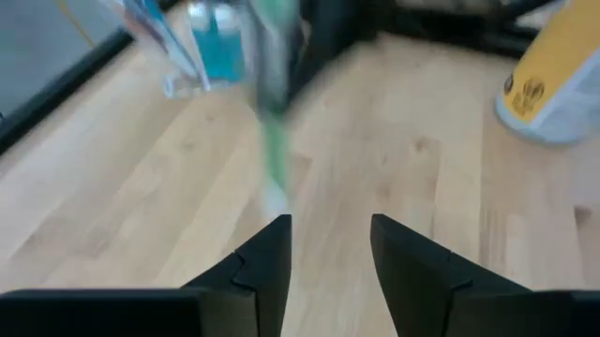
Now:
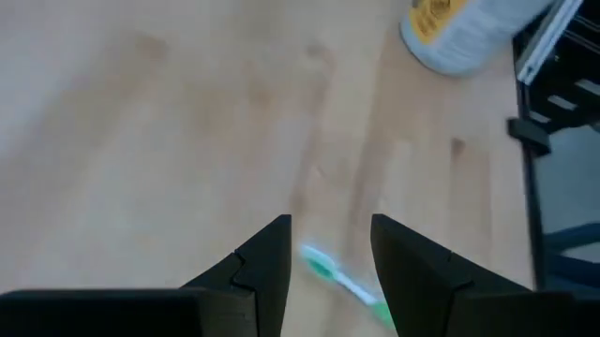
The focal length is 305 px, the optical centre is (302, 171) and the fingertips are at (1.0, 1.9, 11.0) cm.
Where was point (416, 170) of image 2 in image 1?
[538, 242]
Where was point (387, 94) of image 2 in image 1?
[494, 171]
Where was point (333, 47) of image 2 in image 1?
[437, 136]
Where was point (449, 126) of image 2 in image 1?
[566, 195]
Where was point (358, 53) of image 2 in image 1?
[460, 139]
